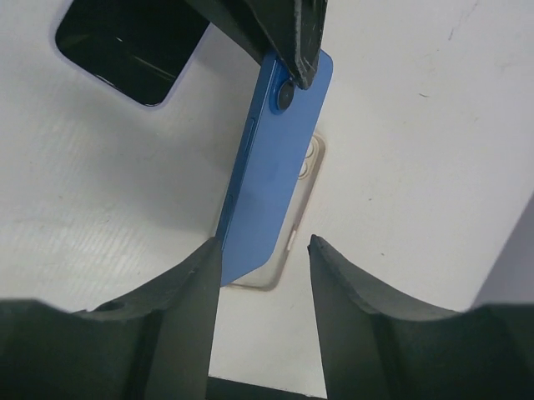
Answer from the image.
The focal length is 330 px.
Give me the side offset to the blue phone at x=284, y=112, measured from the fingertips. Give it in centimetres.
Right by 1.0 cm.
Tell me how much farther the gripper must advance to line up with the blue phone at x=284, y=112.
A: 6.5 cm
B: 3.0 cm
A
